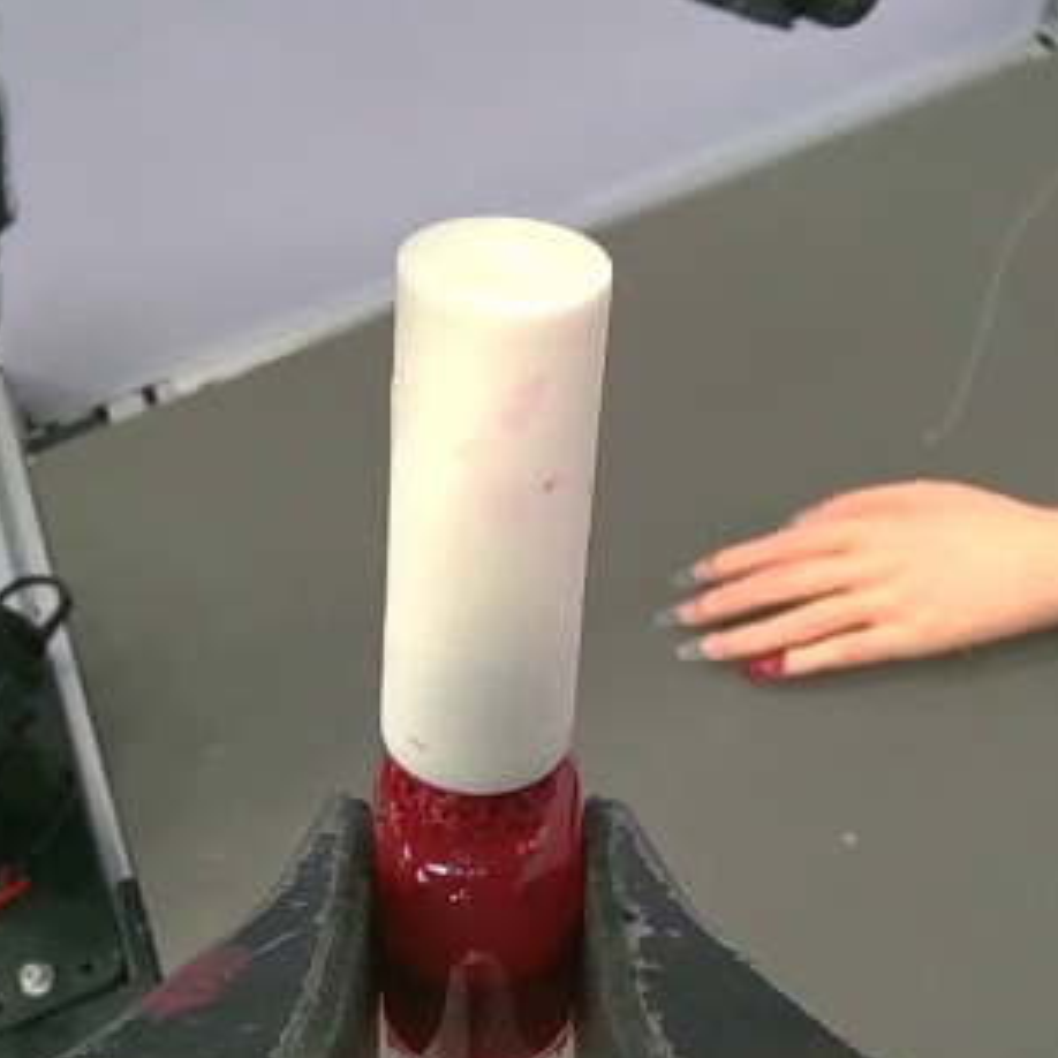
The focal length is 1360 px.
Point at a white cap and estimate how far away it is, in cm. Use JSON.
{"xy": [503, 295], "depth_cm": 8.9}
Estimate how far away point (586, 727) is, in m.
0.609
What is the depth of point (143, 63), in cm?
70.1
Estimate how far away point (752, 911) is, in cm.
55.0
